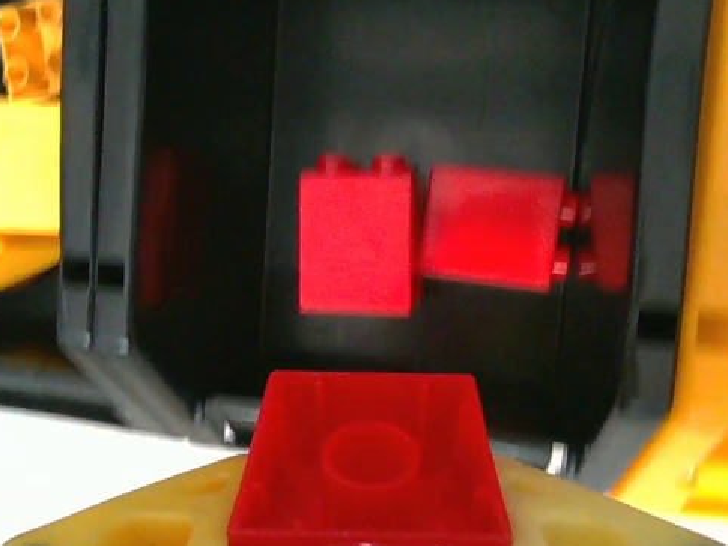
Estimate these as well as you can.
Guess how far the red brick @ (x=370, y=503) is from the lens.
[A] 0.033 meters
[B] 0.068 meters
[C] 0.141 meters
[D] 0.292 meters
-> B
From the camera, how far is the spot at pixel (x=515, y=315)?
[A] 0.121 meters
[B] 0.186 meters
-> B
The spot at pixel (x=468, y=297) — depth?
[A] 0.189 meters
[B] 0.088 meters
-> A
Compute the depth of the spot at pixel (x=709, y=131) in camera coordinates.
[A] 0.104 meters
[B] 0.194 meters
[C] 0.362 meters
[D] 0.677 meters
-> A
